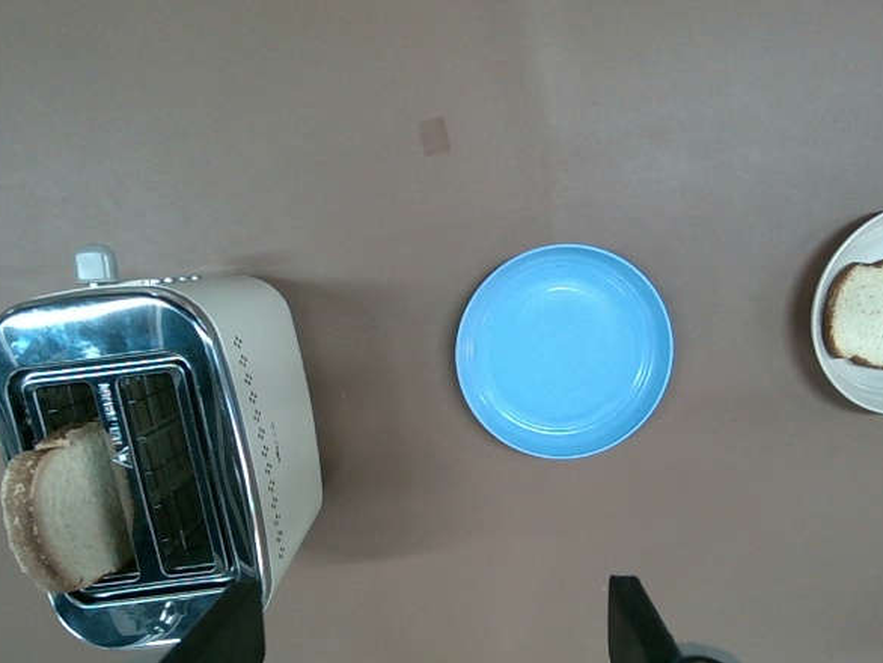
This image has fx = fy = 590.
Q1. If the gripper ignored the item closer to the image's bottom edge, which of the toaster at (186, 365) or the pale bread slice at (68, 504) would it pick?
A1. the toaster

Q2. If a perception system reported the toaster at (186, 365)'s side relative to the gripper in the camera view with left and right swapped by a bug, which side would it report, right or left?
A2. right

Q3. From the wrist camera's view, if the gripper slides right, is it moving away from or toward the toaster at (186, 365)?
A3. away from

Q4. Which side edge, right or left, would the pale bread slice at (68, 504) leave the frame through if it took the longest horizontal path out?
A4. right

